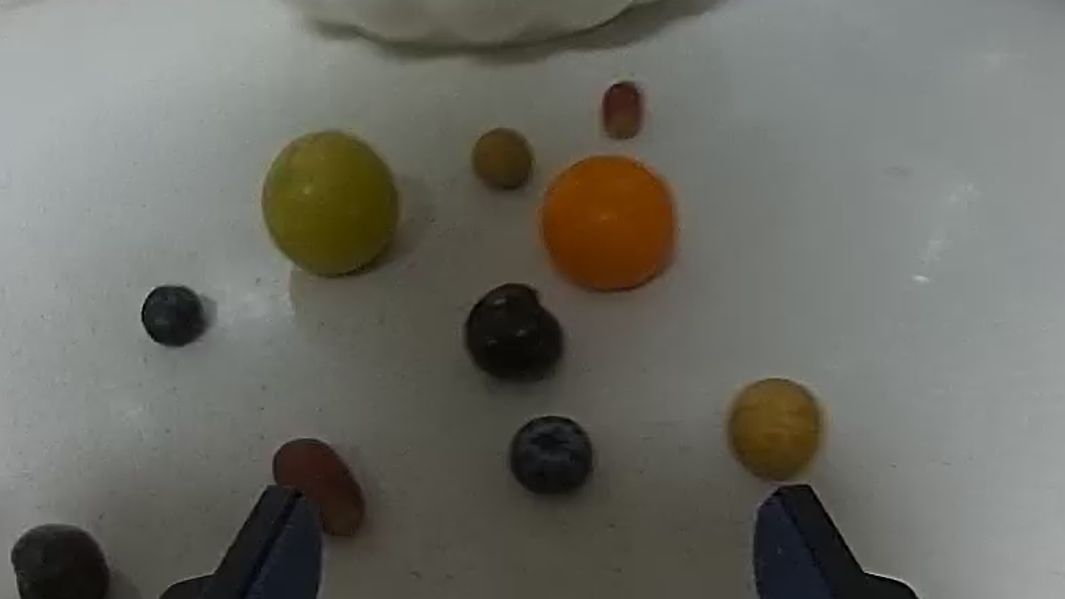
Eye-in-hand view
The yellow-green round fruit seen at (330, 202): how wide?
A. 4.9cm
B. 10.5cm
A
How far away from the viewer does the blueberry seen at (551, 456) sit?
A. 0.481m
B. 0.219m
B
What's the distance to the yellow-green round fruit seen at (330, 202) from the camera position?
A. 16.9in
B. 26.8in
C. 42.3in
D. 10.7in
D
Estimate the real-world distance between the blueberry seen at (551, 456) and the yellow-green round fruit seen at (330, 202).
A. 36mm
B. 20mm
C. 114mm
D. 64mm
C
